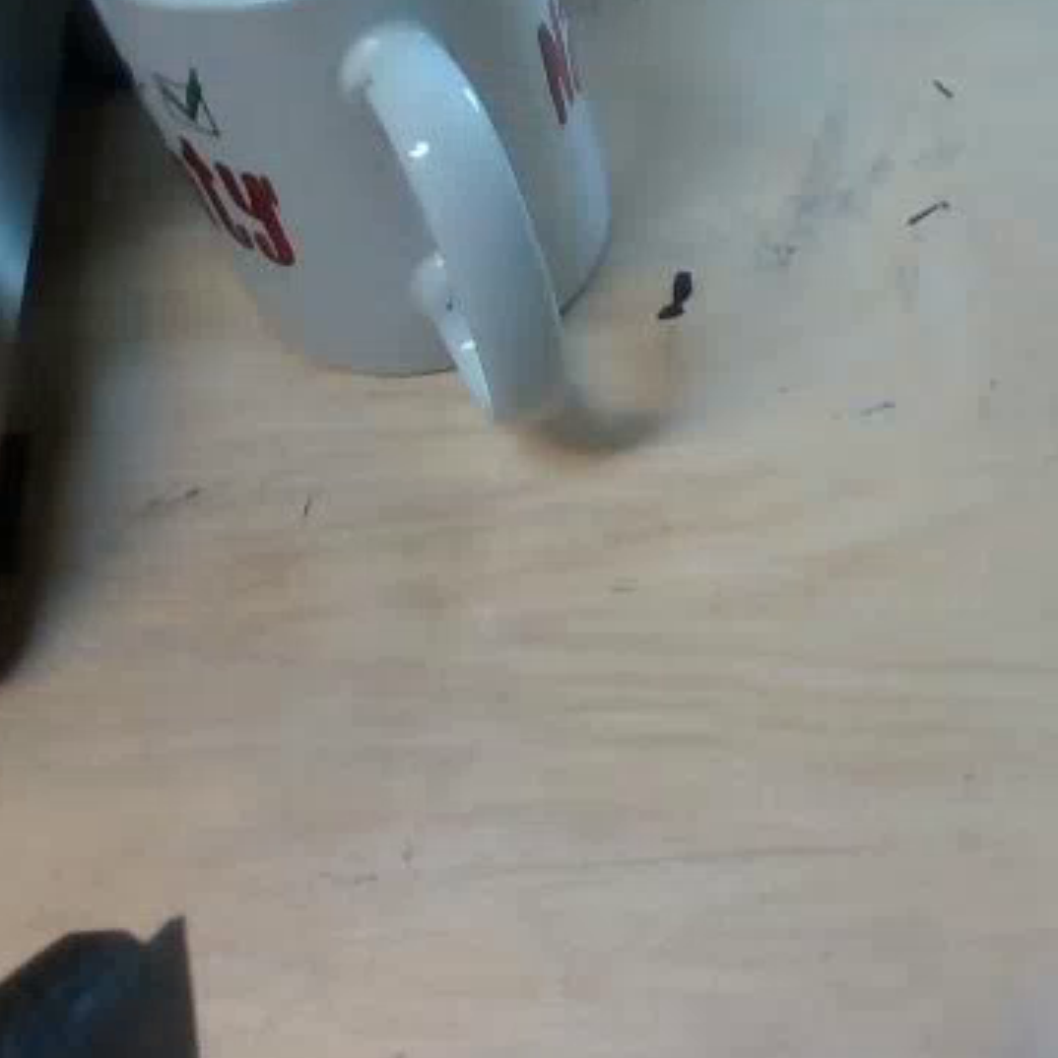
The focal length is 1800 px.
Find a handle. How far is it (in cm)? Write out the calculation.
Location: (486, 291)
Edge pixels: (395, 27), (525, 417)
Apparent size = sqrt((525 - 395)^2 + (417 - 27)^2) = 411 px
True size ≈ 6.9 cm
Depth = focal length * true size / apparent size = 1800 * 6.9 / 411 = 30.2 cm
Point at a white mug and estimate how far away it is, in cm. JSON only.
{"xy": [341, 33], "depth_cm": 29.6}
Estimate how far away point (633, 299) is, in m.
0.377
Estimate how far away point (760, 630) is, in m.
0.329
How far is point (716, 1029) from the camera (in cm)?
28.8
